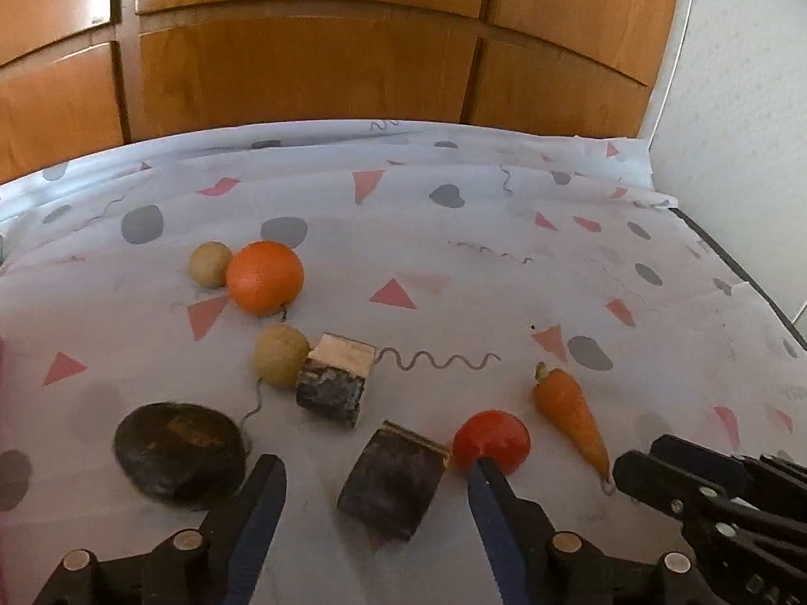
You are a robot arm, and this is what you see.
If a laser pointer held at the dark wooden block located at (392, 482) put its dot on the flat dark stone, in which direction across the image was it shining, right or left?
left
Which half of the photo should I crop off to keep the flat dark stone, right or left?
right
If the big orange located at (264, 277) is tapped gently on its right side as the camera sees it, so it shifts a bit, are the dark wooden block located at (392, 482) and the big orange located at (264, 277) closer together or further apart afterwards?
further apart
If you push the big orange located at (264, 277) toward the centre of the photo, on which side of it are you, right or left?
left
